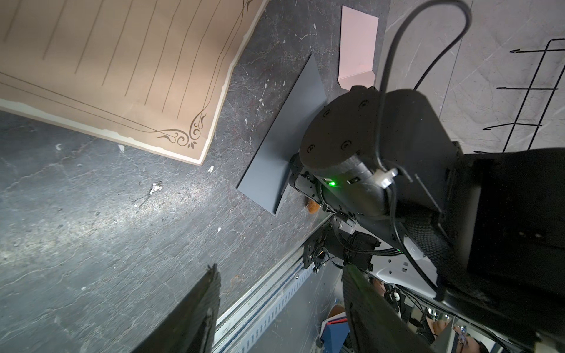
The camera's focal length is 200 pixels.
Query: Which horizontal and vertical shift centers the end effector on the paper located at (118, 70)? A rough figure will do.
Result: Needs 11 cm to the left and 8 cm up to point at the paper located at (118, 70).
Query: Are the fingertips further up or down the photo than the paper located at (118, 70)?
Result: The fingertips are further down in the photo.
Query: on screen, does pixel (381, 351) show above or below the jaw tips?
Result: Pixel (381, 351) appears below the jaw tips in the image.
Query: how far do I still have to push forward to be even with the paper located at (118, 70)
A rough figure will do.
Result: 8 cm from the fingertips.
